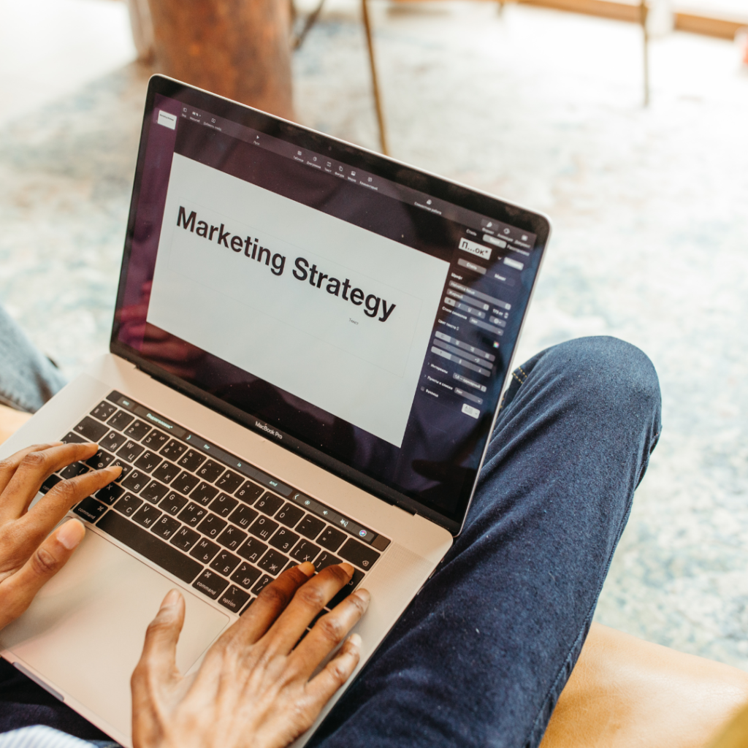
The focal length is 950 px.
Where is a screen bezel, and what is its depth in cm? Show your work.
Location: (356, 161)
Edge pixels: (158, 74), (472, 497)
Apparent size = √((472 - 158)² + (497 - 74)²) = 527 px
Actual size ≈ 41.0 cm
Depth = focal length · actual size / apparent size = 950 · 41.0 / 527 = 73.9 cm
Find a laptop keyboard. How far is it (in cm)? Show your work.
Location: (206, 508)
Edge pixels: (62, 440), (361, 578)
Apparent size = √((361 - 62)² + (578 - 440)²) = 329 px
Actual size ≈ 26.7 cm
Depth = focal length · actual size / apparent size = 950 · 26.7 / 329 = 77.1 cm
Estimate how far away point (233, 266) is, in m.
0.775
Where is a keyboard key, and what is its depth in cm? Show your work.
Location: (150, 547)
Edge pixels: (101, 517), (196, 575)
Apparent size = √((196 - 101)² + (575 - 517)²) = 111 px
Actual size ≈ 8.9 cm
Depth = focal length · actual size / apparent size = 950 · 8.9 / 111 = 76.2 cm
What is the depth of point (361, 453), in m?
0.768
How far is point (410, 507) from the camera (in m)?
0.754
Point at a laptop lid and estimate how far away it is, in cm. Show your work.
Location: (323, 296)
Edge pixels: (141, 161), (492, 416)
Apparent size = √((492 - 141)² + (416 - 161)²) = 434 px
Actual size ≈ 34.2 cm
Depth = focal length · actual size / apparent size = 950 · 34.2 / 434 = 74.9 cm
